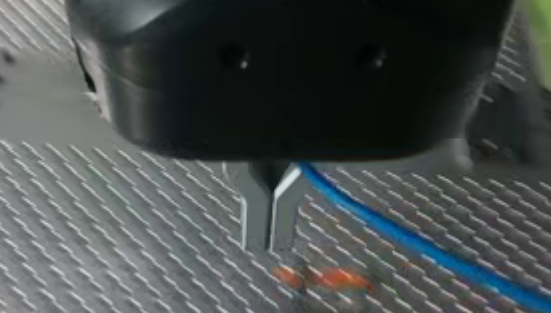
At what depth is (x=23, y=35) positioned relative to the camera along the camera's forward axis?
1.969ft

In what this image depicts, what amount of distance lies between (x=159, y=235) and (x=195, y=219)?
0.099 ft

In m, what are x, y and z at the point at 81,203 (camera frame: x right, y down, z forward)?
(-0.148, 0.036, 0.454)

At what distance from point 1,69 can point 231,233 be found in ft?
0.946

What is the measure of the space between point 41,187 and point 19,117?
0.089 m

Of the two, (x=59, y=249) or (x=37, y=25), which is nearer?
(x=59, y=249)

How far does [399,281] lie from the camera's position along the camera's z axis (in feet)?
1.398

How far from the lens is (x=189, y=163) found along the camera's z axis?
0.491m

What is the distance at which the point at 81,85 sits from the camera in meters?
0.552

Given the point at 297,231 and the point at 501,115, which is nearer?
the point at 297,231

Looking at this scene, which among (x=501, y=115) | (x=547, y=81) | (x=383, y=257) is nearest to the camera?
(x=383, y=257)

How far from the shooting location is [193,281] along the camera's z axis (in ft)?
1.355

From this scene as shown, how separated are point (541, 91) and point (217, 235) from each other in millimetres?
333

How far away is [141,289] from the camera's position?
405 mm

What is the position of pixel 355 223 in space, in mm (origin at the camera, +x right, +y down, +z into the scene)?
(60, 50, 460)

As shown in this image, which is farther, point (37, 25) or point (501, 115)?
point (37, 25)

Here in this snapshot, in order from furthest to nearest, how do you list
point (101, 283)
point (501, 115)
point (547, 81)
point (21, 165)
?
point (547, 81)
point (501, 115)
point (21, 165)
point (101, 283)

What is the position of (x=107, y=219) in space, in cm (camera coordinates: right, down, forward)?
(-12.6, 4.7, 44.5)

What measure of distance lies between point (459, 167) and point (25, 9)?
458 mm

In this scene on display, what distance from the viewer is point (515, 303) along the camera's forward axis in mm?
422

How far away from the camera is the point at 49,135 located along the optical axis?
503 mm

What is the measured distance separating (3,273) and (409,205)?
0.302 metres

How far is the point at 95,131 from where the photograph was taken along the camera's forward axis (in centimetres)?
51.1
